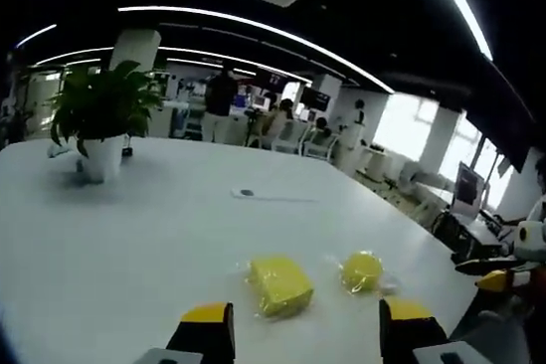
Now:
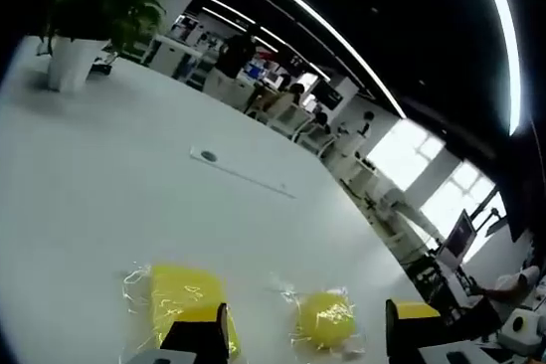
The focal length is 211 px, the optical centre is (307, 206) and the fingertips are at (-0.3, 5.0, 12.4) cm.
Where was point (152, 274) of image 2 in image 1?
[253, 265]
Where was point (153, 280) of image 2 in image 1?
[256, 267]
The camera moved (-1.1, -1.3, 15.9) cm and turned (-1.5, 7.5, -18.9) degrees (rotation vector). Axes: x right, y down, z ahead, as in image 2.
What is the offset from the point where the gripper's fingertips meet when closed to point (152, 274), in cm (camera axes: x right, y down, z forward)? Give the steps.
Same point in image 1: (253, 265)
Lens distortion: too large to triangulate
Depth by eye ~ 13.5 cm
Right of the camera ~ -13.0 cm
Down from the camera ~ 5.7 cm
From the fingertips = (right, down, depth) - fingertips = (-13.0, 5.7, 13.5) - (-0.3, 5.0, 12.4) = (-12.7, 0.7, 1.1) cm
Is that point where the fingertips would close? no
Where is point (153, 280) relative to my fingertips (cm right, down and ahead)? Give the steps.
Same point in image 1: (256, 267)
Lens distortion: too large to triangulate
Depth by eye ~ 13.1 cm
Right of the camera ~ -12.6 cm
Down from the camera ~ 6.1 cm
From the fingertips = (right, down, depth) - fingertips = (-12.6, 6.1, 13.1) - (-0.3, 5.0, 12.4) = (-12.3, 1.1, 0.7) cm
Is that point where the fingertips would close? no
